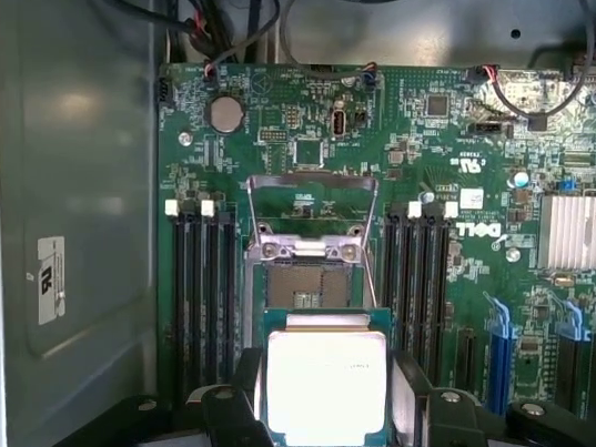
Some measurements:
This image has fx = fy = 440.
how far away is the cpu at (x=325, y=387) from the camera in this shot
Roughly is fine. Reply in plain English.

It's about 14 centimetres away.

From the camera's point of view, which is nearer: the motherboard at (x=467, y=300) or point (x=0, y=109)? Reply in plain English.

Point (x=0, y=109), I think.

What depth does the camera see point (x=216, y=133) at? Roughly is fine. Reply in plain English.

About 26 centimetres.

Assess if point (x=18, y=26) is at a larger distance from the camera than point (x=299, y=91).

No.

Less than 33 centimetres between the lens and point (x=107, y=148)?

Yes.

